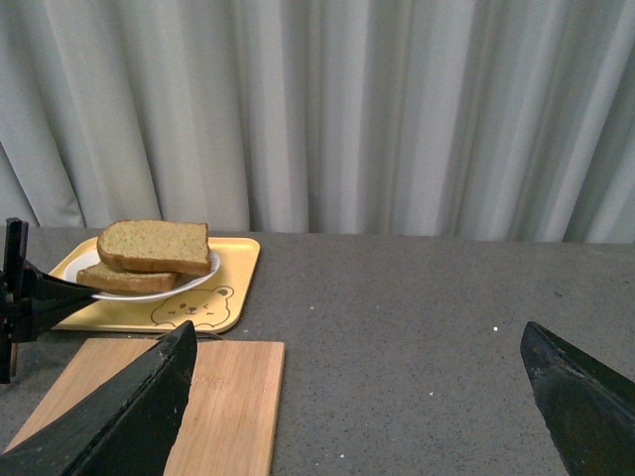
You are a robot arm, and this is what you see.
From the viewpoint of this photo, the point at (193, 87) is fifty-nine centimetres away.
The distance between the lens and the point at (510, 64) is fifty-nine centimetres.
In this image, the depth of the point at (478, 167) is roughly sixty-nine centimetres.
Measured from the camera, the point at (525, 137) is sixty-three centimetres away.
